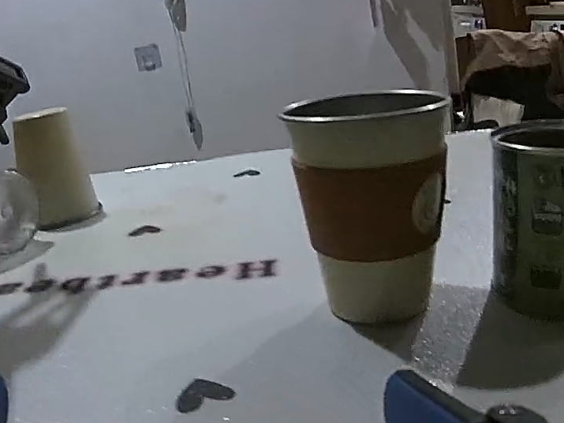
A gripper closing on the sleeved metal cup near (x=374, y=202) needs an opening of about 2.6 inches.
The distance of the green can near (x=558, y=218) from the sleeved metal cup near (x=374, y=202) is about 3.4 inches.
